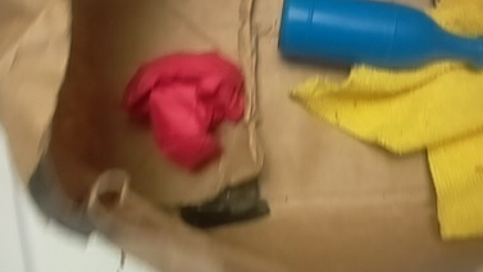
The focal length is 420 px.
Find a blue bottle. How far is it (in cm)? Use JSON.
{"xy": [336, 28], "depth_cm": 21.8}
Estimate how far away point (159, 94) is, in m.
0.20
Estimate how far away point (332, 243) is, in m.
0.23
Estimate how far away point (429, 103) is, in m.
0.24
